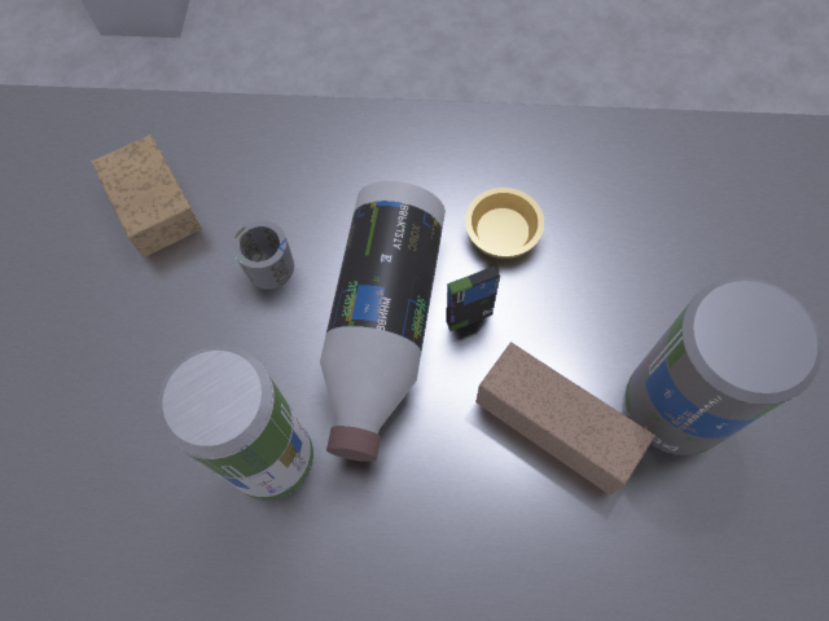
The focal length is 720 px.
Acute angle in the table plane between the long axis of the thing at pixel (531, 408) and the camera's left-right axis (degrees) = 36
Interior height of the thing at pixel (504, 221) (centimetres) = 1.3
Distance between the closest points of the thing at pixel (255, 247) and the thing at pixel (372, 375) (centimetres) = 3.9
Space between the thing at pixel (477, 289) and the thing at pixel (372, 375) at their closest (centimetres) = 1.0
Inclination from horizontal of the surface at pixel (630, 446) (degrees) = 0
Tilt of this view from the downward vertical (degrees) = 23
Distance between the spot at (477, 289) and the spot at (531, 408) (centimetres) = 7.7
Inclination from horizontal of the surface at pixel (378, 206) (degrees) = 20
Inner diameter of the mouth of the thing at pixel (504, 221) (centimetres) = 4.6
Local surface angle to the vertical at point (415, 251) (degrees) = 54
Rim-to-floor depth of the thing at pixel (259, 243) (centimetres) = 2.7
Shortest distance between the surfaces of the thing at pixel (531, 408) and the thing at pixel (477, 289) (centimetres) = 3.3
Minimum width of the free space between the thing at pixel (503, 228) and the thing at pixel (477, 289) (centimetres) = 3.0
